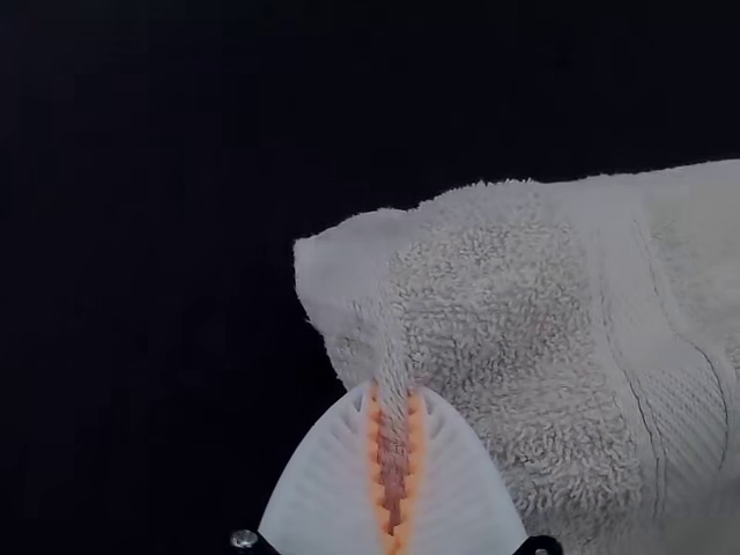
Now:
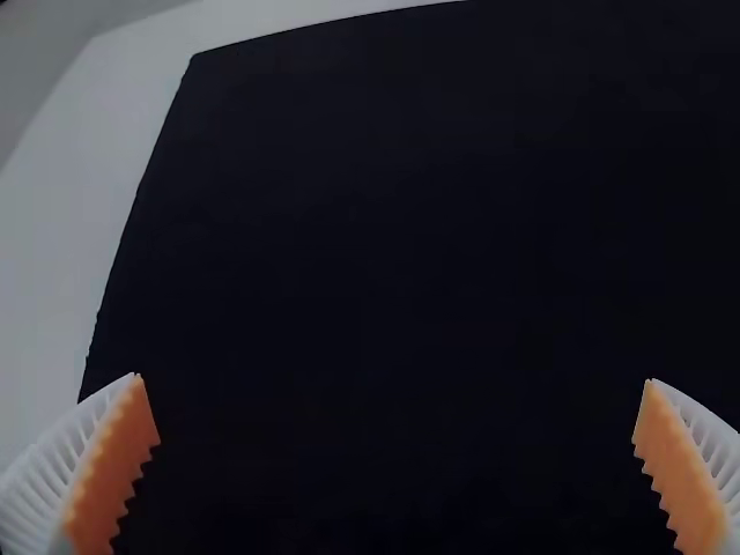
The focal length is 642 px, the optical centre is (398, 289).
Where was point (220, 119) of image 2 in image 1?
out of view
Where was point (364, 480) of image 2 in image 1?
[42, 466]
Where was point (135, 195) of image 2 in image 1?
out of view
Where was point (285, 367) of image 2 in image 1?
out of view
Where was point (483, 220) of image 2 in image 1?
[180, 53]
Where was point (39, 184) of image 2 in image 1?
out of view
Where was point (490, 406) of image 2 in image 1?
[185, 331]
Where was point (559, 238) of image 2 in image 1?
[282, 60]
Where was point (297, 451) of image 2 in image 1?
out of view
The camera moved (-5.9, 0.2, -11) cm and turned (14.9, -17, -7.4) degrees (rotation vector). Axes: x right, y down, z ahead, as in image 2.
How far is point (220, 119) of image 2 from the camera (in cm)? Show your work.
Same point in image 1: out of view, so can't triangulate
Depth ≈ 52.9 cm
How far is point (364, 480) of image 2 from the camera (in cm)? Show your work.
Same point in image 1: (42, 466)
Lens distortion: too large to triangulate
Depth ≈ 29.1 cm
